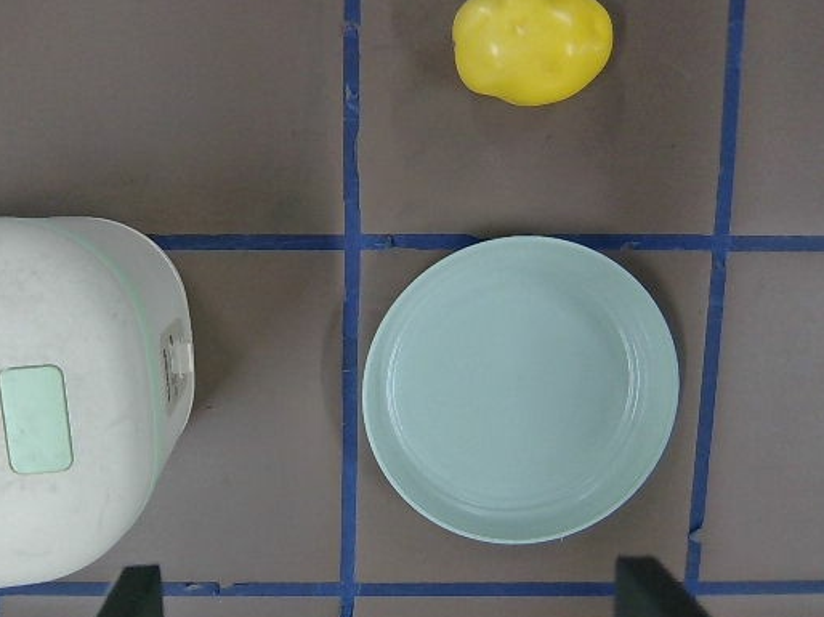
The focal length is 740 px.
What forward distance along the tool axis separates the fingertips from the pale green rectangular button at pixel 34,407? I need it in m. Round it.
I'd say 0.15m.
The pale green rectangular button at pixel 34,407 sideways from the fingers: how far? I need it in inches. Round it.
About 5in to the left.
